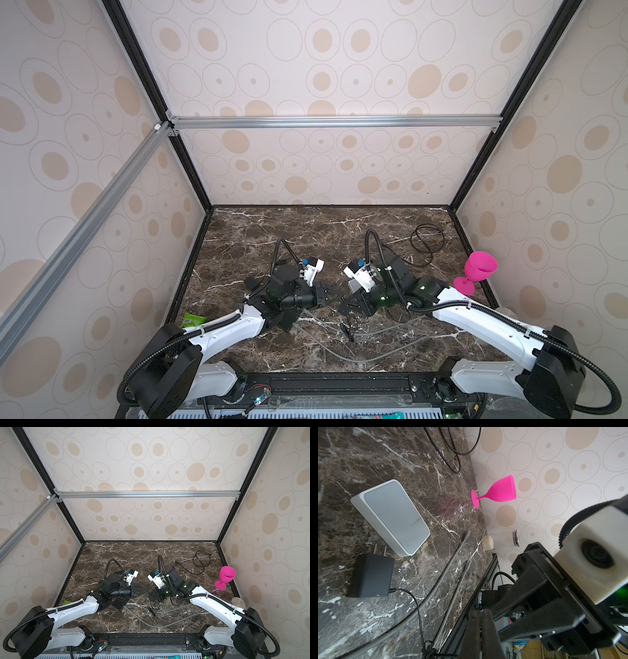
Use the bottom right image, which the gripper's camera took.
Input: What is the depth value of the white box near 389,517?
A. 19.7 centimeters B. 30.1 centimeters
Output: A
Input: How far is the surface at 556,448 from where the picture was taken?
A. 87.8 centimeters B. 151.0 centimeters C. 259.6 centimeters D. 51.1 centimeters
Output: D
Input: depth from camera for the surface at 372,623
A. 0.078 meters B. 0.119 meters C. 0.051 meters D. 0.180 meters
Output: D
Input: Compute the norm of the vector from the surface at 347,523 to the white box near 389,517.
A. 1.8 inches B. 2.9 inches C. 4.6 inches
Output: A
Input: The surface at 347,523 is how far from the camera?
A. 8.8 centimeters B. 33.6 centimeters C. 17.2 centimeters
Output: C
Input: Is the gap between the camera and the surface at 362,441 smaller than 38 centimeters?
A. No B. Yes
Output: B
